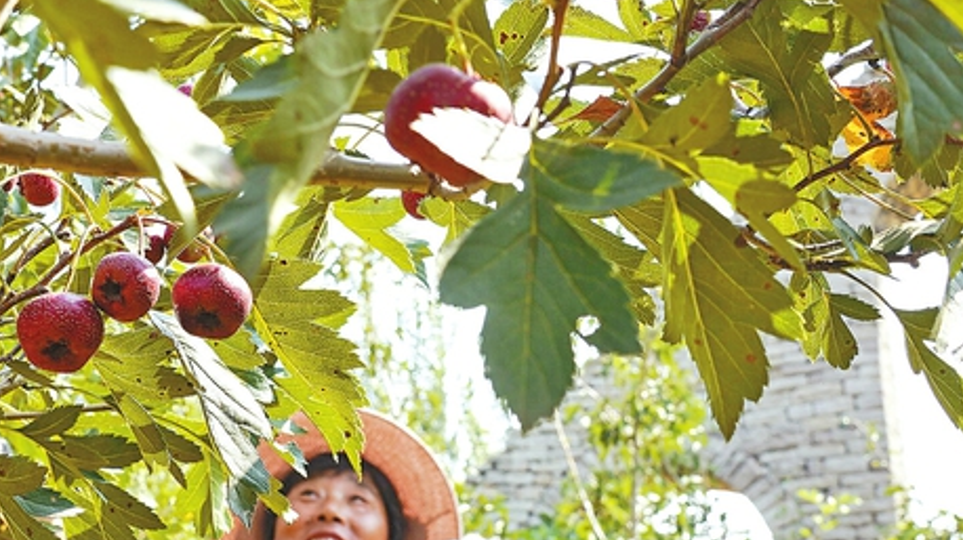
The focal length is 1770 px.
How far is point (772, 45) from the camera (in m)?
0.98
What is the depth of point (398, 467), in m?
2.59
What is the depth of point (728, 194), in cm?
90.3
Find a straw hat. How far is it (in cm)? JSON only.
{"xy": [413, 505], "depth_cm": 261.3}
